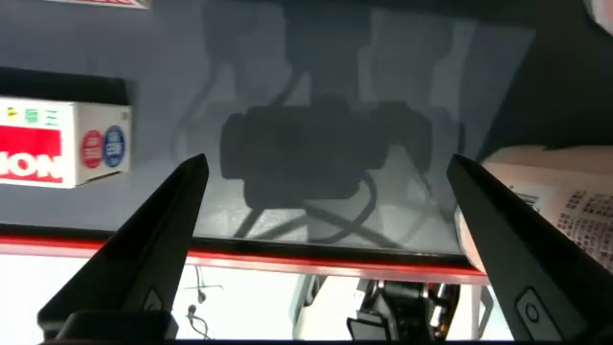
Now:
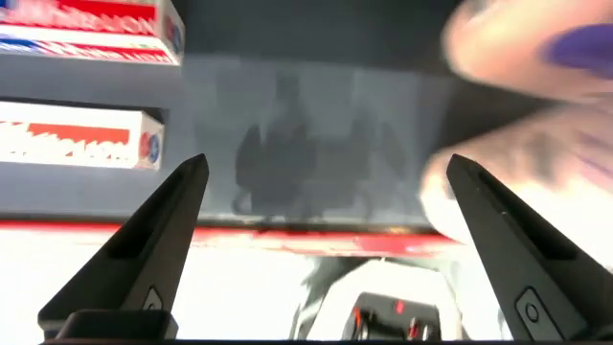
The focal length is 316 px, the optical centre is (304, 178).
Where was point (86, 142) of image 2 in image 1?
out of view
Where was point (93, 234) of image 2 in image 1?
[47, 252]
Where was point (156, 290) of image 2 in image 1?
on the gripper
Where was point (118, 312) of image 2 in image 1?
on the gripper
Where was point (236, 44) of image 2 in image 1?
out of view
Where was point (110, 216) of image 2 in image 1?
[65, 231]
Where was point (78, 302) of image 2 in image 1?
on the gripper
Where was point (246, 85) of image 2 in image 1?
[246, 41]
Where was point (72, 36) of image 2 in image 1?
out of view
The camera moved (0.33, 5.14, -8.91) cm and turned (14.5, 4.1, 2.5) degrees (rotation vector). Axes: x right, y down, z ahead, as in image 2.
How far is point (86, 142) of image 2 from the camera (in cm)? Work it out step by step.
Match in image 1: out of view, so can't triangulate
Estimated depth: about 21.4 cm
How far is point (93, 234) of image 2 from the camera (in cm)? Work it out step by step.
Match in image 1: (47, 252)
Lens distortion: small
Corrected for the turn = (47, 252) rotated by (-14.5, -4.1, -2.5) degrees = (-19, 367)
Shift in y = 367 - 234 = 133 px
Pixels from centre = 367 - 178 = 189 px
Depth = (focal length * move down - pixels from centre * move ahead) / shift = (316 * 5.14 - 189 * (-8.91)) / 133 = (1624.24 - (-1683.99)) / 133 = 3308.23 / 133 = 24.9 cm
